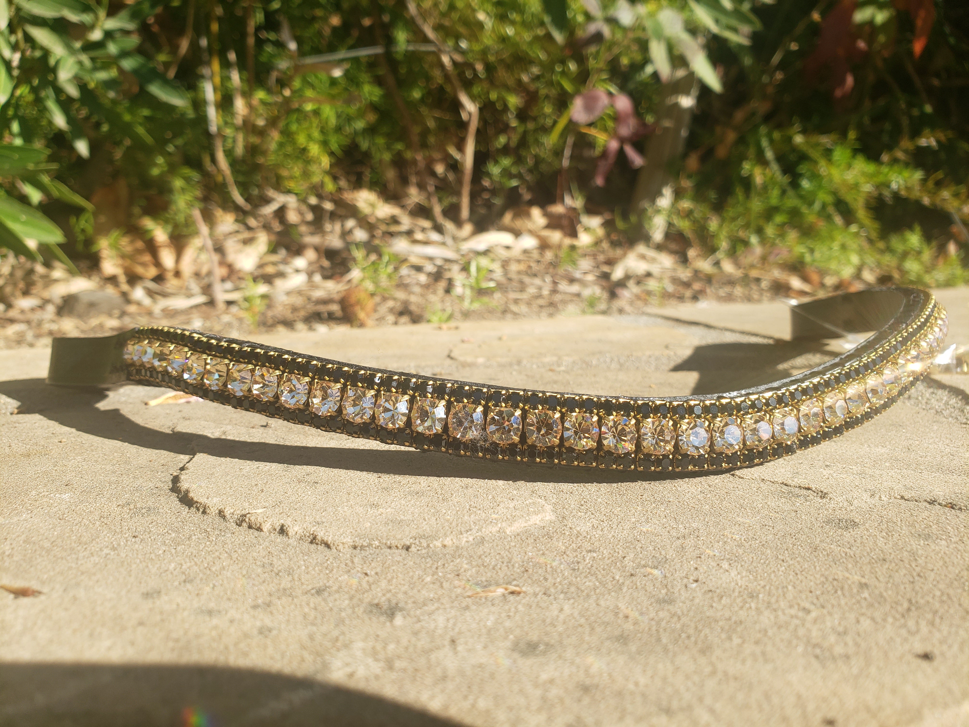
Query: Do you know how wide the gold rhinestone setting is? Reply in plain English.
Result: Probably around 18 mm.
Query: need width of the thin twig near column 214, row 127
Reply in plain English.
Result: Best guess: 6 mm.
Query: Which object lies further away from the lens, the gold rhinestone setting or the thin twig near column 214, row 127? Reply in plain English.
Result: It's the thin twig.
